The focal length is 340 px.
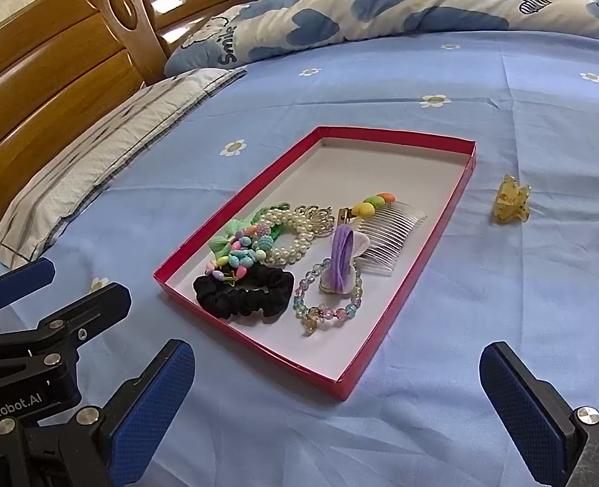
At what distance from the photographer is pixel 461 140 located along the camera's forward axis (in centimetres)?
33.1

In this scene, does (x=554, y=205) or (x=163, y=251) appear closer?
(x=554, y=205)

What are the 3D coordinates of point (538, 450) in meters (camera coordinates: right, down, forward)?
(0.059, 0.054, 0.060)

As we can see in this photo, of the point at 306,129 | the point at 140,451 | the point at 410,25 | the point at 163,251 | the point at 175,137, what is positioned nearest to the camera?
the point at 140,451

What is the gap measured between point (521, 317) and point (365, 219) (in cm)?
15.2

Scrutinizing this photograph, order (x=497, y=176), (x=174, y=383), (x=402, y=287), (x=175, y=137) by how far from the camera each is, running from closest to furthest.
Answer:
1. (x=174, y=383)
2. (x=402, y=287)
3. (x=497, y=176)
4. (x=175, y=137)

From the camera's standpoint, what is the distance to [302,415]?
0.657 ft

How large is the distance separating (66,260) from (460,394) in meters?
0.547

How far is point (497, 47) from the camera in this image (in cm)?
57.8

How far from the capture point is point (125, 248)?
1.374ft

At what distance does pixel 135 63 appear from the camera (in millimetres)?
995

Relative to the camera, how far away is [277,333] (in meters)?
0.256

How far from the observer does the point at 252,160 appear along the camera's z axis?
0.487 m

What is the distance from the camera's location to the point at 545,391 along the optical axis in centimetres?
6.8

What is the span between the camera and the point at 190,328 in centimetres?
28.2

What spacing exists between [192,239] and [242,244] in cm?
6.4

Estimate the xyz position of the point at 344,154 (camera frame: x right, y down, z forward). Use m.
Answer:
(0.056, -0.111, 0.418)

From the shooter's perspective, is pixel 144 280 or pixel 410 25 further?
pixel 410 25

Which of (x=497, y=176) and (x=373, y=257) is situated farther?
(x=497, y=176)

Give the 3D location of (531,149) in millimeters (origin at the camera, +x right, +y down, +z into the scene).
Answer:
(264, -110, 319)

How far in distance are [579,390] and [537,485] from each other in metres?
0.067

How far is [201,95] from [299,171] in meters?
0.539

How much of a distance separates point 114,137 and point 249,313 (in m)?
0.619
